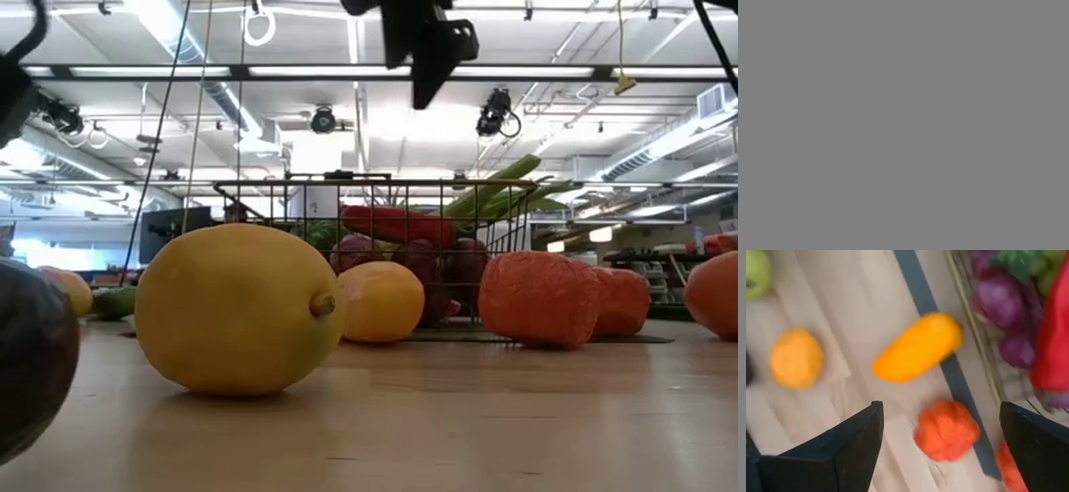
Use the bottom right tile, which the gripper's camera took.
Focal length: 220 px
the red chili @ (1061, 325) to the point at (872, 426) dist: 16 cm
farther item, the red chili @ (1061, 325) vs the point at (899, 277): The point at (899, 277)
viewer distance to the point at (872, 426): 9 cm
